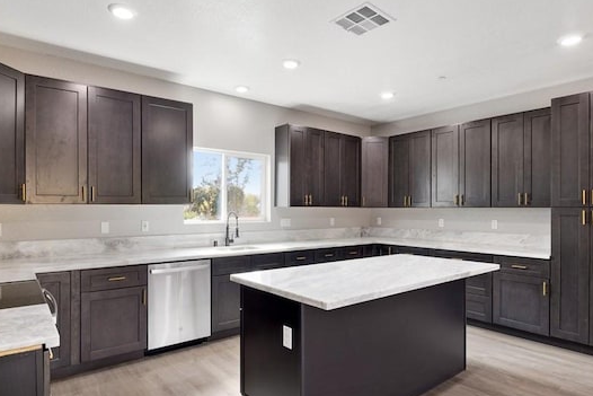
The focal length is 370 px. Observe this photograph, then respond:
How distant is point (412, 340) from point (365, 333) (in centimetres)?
53

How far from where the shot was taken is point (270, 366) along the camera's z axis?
87.4 inches

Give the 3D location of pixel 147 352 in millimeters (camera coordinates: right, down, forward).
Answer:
(-1375, 1421, 3384)

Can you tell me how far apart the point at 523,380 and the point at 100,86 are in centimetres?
452

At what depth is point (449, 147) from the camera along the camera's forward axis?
4950 mm

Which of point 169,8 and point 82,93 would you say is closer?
point 169,8

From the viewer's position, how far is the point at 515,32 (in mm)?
3024

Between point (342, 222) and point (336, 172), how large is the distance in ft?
3.18

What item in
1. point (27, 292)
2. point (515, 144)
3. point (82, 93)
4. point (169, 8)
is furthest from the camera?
point (515, 144)

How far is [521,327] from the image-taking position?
3.93 metres

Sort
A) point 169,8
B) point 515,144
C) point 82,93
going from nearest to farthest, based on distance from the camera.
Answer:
1. point 169,8
2. point 82,93
3. point 515,144

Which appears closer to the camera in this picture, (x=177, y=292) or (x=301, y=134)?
(x=177, y=292)

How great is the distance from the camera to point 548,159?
4.05 m

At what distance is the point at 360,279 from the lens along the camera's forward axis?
7.79 feet

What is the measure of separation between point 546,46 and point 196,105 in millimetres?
3509

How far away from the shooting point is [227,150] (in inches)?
183

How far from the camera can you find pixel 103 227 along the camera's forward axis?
12.0 feet

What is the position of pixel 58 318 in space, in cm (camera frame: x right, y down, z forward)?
(-188, 95, 290)

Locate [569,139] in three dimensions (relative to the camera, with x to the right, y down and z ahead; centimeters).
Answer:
(266, -57, 370)

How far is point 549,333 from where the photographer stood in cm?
375

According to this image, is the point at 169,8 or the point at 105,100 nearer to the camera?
the point at 169,8

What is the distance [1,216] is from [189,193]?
1.60 meters

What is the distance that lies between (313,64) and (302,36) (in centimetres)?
64
